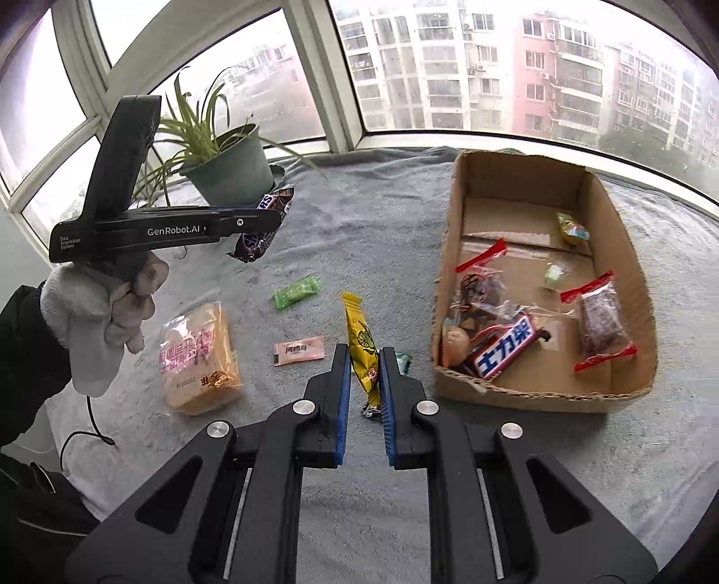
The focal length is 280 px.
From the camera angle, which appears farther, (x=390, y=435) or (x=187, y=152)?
(x=187, y=152)

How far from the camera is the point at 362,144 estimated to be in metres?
0.444

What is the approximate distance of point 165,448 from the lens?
7.80 inches

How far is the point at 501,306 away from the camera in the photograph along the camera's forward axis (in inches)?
7.30

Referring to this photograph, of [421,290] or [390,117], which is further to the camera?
[390,117]

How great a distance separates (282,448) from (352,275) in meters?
0.228

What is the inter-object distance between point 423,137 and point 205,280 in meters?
0.406

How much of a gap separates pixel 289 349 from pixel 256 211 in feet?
0.407

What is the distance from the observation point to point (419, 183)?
35.9 cm

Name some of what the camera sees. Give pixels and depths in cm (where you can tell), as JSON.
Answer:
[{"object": "open brown corrugated cardboard box", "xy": [535, 395], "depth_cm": 11.9}, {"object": "green twisted-end candy", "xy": [297, 292], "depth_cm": 28.1}, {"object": "flat pink rectangular sachet", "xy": [299, 351], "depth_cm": 23.8}, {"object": "white knitted glove", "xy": [101, 310]}, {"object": "round brown nut", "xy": [455, 344], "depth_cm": 17.4}, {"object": "clear printed bag", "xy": [200, 360]}]

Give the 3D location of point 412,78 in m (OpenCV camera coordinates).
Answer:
(0.081, -0.325, 0.345)

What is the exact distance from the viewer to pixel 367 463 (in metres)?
0.170

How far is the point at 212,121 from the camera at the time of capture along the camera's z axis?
33.1 cm

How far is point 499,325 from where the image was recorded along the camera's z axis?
0.591 feet

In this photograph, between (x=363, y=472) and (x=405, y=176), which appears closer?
(x=363, y=472)

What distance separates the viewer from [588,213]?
22.8 cm

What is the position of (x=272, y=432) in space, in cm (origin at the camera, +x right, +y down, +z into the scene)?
(-2.5, 4.2, 6.8)
